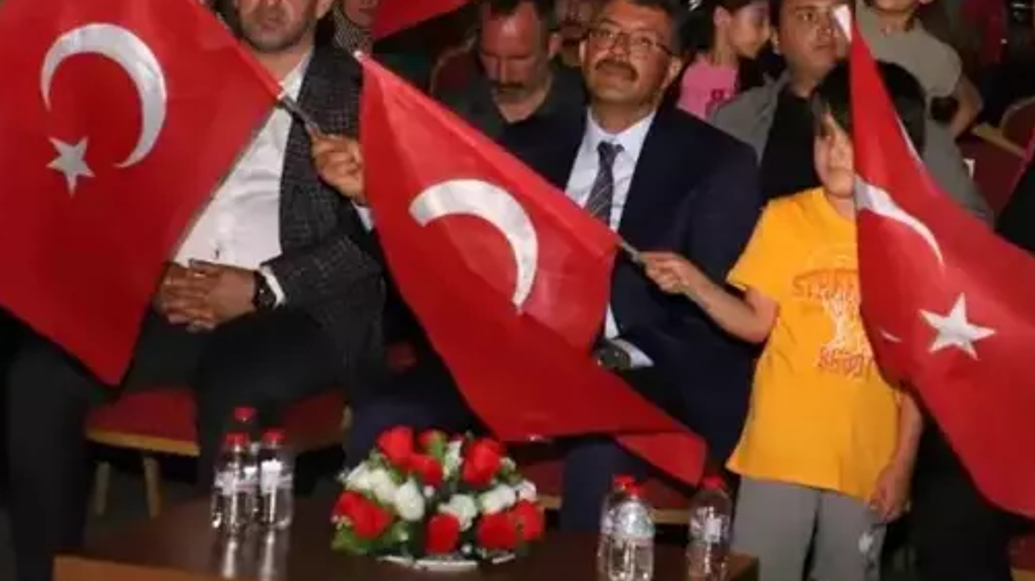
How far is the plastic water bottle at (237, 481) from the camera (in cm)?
464.5
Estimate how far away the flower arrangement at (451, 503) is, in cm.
444.5
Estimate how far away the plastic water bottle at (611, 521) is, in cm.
453.1
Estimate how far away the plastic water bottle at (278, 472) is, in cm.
469.1
